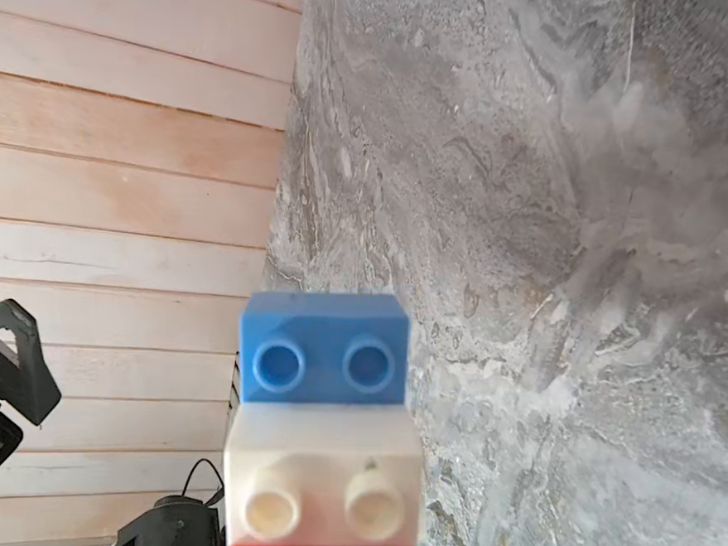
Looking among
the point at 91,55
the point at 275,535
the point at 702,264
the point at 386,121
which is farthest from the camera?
the point at 91,55

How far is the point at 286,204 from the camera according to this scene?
1.944 ft

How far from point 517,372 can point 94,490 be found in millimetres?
660

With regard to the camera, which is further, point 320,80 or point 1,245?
point 1,245

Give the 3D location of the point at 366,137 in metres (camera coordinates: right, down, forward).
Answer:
(-0.001, -0.091, 0.428)

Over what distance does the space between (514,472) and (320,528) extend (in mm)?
193

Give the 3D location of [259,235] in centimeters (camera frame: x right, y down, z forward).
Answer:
(-13.0, -3.9, 68.0)

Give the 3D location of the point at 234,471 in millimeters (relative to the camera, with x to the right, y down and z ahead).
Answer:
(-21, 29, 83)

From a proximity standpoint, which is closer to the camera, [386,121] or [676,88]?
[676,88]

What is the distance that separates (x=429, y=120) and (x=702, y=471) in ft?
0.760

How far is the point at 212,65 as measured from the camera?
23.88 inches

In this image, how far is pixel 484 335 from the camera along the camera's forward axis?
283 mm

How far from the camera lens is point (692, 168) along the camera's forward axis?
7.73 inches

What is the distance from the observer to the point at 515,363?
0.261 meters

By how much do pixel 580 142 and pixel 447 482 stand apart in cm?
17.1

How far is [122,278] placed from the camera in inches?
24.95

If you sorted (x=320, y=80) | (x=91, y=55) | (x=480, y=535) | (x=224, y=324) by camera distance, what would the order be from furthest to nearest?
(x=224, y=324) > (x=91, y=55) > (x=320, y=80) > (x=480, y=535)

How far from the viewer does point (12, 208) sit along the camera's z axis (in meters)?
0.570

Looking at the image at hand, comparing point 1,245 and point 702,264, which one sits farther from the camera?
point 1,245

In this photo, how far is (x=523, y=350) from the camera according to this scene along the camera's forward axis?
0.257 meters

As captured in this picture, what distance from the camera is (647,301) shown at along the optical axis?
20.5cm

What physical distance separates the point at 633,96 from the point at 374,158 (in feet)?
0.696

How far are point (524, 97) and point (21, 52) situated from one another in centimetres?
49.7
